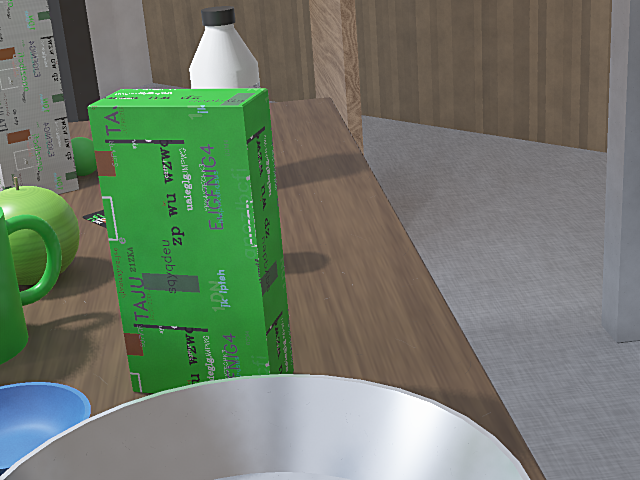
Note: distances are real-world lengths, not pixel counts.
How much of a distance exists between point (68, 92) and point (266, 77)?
1226 mm

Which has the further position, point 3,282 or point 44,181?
point 44,181

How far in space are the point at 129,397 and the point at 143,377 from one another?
15 mm

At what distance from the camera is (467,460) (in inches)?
17.79

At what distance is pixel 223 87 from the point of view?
89.2 cm

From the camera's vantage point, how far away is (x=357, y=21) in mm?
3493

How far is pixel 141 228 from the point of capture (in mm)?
554

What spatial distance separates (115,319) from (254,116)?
23.6 cm

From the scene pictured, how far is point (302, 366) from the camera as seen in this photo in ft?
2.015

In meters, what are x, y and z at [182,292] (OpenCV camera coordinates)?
(-0.077, 0.030, 0.562)

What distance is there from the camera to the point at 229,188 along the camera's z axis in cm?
52.9

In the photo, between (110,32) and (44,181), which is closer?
(44,181)

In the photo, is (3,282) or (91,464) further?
(3,282)

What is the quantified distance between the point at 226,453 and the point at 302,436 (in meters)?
0.039

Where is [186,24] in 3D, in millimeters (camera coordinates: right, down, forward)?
(-553, -893, 4135)

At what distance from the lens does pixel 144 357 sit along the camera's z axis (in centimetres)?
58.7

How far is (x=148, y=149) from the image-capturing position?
535 mm

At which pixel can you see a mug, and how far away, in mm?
(8, 283), 646 mm
